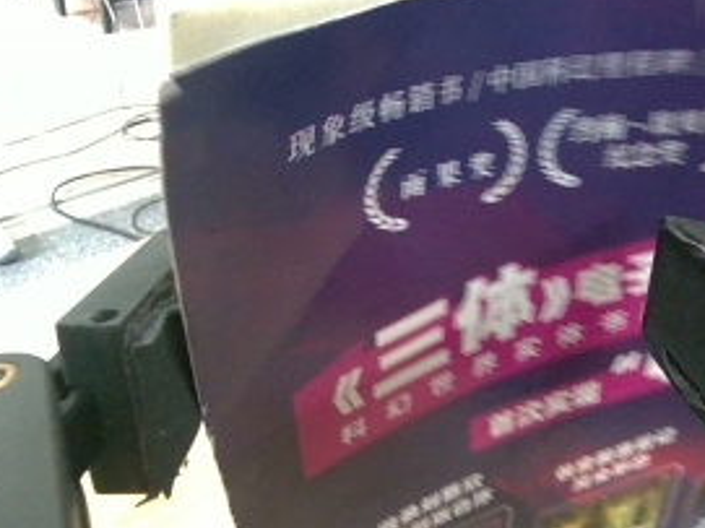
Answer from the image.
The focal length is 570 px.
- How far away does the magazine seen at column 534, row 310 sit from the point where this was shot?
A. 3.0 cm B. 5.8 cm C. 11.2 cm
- C.
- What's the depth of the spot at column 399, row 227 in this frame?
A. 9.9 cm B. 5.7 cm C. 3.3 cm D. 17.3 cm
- A.
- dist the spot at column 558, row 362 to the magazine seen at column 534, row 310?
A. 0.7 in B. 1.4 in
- A.
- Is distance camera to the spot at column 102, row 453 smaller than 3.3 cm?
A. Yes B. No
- B.
